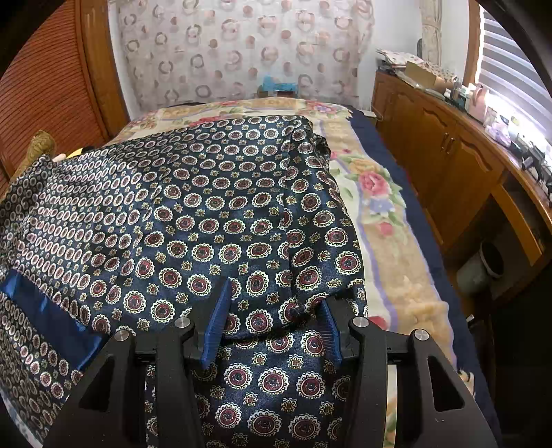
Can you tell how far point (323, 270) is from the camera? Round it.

Roughly 12 cm.

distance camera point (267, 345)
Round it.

Roughly 10 cm.

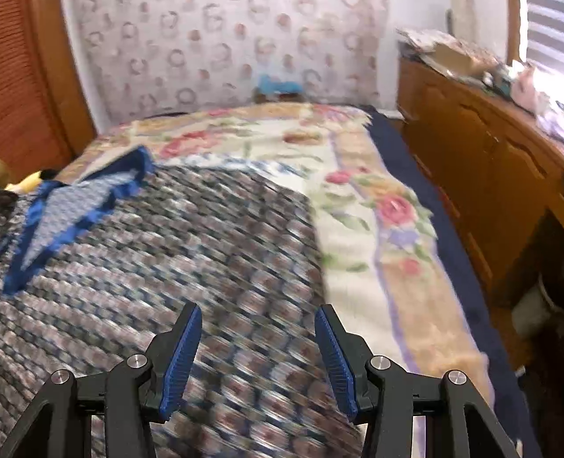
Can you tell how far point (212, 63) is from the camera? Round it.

Roughly 166 cm.

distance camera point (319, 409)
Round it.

Roughly 12 cm.

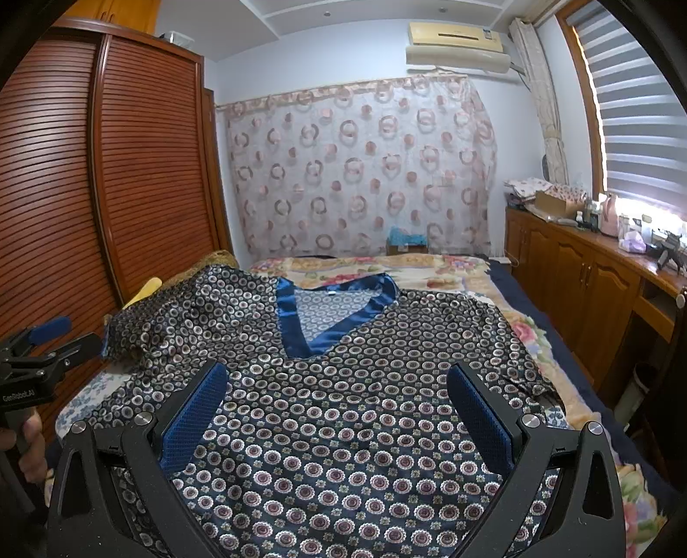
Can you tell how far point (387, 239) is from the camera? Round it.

Roughly 222 cm.

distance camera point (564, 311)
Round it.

Roughly 116 cm.

